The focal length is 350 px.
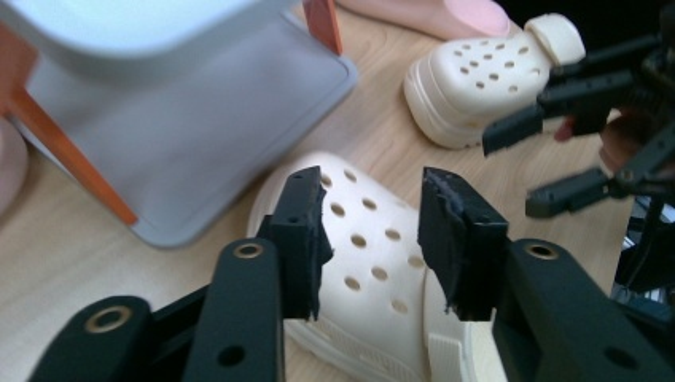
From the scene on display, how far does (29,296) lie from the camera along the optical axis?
0.628 feet

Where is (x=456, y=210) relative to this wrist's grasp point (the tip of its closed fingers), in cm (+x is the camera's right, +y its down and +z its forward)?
(1.8, -0.2, -2.9)

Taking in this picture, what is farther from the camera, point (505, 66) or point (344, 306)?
point (505, 66)

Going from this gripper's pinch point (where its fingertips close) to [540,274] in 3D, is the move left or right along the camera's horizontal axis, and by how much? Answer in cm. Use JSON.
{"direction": "right", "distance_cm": 2.7}

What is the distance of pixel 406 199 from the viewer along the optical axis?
0.994 feet

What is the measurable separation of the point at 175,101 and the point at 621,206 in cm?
48.2

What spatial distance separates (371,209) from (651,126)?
17.8cm

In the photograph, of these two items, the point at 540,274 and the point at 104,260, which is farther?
the point at 104,260

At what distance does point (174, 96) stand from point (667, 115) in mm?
320

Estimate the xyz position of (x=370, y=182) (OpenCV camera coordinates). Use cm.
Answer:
(2.2, -0.5, 22.7)

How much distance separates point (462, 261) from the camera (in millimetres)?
77

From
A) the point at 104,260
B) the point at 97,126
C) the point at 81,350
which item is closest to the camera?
the point at 81,350

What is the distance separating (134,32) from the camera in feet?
0.286

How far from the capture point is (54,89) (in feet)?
0.790

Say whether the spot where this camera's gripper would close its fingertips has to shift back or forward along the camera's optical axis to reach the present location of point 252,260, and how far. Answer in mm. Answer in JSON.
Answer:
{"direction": "back", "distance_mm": 43}

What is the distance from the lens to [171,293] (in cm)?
21.4

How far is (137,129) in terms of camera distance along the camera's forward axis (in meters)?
0.246

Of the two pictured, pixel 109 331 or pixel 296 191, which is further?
pixel 296 191

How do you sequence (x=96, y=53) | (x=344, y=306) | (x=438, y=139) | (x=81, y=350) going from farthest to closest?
(x=438, y=139) → (x=344, y=306) → (x=96, y=53) → (x=81, y=350)

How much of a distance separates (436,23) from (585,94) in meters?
0.237

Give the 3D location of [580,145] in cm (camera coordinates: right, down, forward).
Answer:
(30.3, -5.5, 42.4)

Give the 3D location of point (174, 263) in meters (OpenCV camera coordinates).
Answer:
(-0.104, 0.047, 0.222)

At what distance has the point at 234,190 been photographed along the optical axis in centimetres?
24.9

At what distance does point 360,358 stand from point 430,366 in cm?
4.0

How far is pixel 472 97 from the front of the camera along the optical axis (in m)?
0.296

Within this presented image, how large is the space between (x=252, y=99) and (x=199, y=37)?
0.640 feet

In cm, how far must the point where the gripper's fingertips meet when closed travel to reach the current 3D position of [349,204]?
9.4
